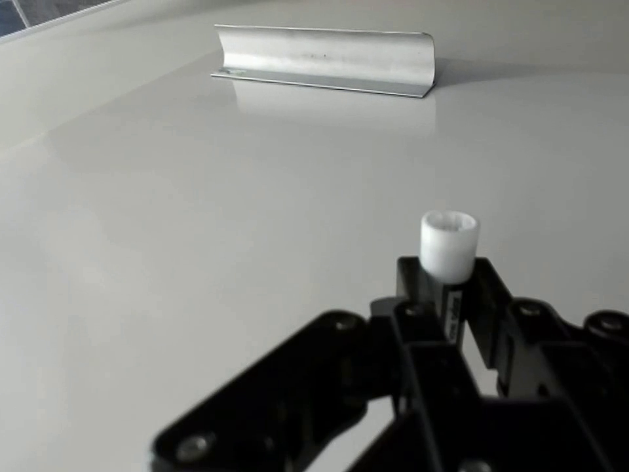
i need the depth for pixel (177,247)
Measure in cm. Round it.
about 36 centimeters
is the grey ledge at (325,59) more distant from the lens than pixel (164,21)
no
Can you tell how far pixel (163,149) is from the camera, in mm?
about 494 millimeters
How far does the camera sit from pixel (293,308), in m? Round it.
about 0.29 meters
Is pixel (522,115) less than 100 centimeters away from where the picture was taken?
yes
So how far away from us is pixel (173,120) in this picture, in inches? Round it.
about 22 inches
